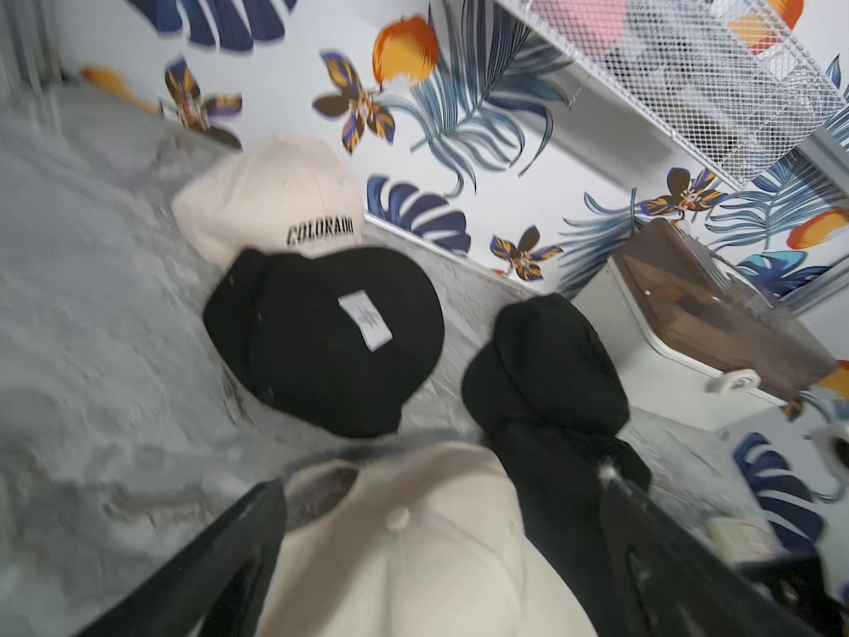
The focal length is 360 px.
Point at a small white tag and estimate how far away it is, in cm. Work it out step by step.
Pixel: (355, 303)
Edges: (349, 294), (383, 344)
Size in the image = √((383 - 349)² + (344 - 294)²) = 60 px
Real size ≈ 5.2 cm
Depth = focal length × real size / size in the image = 360 × 5.2 / 60 = 31.2 cm
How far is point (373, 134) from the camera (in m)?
0.493
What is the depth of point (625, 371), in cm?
50.6
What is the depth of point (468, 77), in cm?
44.8
